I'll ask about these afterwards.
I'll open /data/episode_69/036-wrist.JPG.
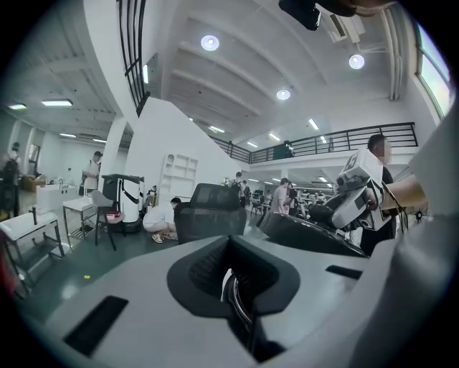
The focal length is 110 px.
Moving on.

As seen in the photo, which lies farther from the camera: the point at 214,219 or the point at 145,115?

The point at 145,115

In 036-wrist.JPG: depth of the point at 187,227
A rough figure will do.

0.6m

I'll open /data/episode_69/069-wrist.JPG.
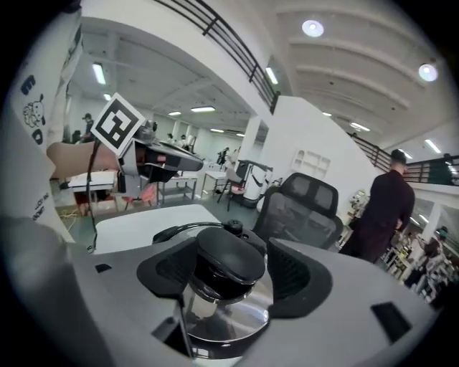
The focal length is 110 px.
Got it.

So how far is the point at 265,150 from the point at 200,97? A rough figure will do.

3.0m

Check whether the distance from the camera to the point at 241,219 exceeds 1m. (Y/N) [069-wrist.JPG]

Y

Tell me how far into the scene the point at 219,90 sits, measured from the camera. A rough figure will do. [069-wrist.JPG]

2.5m

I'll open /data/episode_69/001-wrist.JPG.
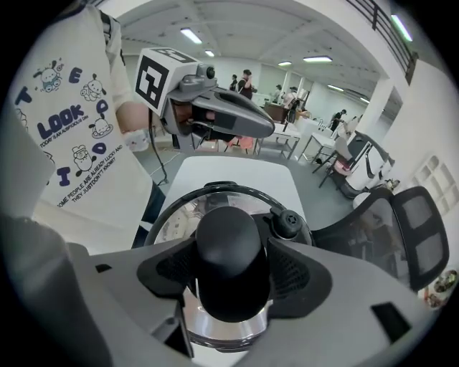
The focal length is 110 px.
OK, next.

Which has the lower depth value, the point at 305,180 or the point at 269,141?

The point at 305,180

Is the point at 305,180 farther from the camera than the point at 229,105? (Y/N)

Y

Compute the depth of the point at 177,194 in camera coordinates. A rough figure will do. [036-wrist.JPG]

3.4m

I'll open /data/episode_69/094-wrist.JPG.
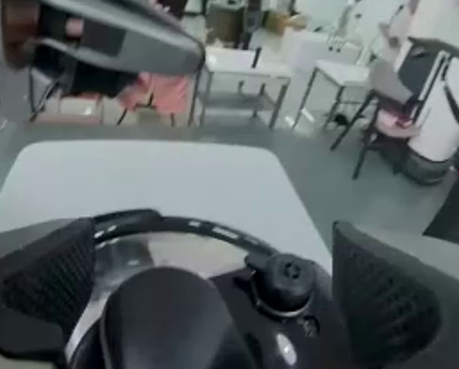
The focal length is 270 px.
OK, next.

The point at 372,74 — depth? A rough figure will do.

1.9m

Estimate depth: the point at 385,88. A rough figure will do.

2.0m

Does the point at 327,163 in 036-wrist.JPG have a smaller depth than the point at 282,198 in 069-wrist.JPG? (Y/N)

N

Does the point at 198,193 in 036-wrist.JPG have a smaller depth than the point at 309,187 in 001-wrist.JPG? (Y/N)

Y

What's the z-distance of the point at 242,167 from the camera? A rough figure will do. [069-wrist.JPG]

2.8m

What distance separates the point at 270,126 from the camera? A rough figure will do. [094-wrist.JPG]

2.5m

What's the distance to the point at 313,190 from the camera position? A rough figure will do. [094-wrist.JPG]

2.0m

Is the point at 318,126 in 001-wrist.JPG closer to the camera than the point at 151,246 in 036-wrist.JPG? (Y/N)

N

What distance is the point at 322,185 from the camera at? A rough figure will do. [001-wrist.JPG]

1.8m

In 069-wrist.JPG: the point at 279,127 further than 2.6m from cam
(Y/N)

Y

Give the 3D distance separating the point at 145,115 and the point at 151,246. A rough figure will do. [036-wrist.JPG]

3.9m

